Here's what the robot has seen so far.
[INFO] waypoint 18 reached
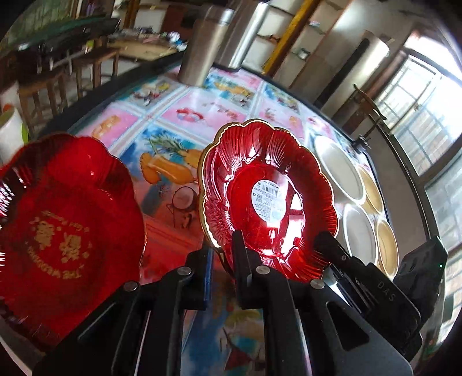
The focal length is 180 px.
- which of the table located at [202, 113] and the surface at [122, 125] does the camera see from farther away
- The table located at [202, 113]
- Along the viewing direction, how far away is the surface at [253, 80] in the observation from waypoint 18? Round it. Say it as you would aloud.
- Forty-seven centimetres
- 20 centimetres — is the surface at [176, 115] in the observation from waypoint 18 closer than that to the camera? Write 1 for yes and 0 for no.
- 0
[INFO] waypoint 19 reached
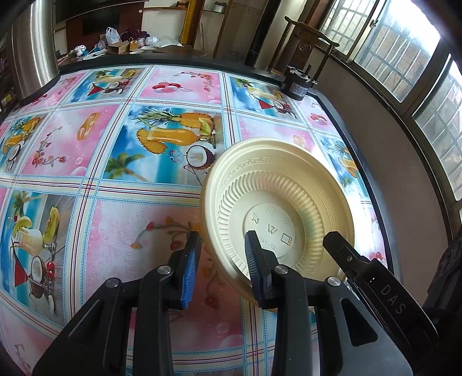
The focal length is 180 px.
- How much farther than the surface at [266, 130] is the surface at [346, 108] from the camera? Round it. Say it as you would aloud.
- Sixty-five centimetres
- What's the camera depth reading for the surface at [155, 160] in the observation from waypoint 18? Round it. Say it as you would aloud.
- Twenty centimetres
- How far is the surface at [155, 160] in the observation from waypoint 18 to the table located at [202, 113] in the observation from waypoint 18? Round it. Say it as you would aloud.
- Thirteen centimetres
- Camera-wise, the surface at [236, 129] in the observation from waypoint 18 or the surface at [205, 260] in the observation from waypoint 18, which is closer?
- The surface at [205, 260] in the observation from waypoint 18
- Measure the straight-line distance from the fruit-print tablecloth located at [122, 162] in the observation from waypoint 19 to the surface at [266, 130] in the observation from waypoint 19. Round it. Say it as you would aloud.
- Nineteen centimetres
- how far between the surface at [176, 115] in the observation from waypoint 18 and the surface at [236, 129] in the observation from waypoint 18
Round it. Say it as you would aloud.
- Fifteen centimetres
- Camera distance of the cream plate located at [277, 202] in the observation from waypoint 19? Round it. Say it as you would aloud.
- Seventeen centimetres
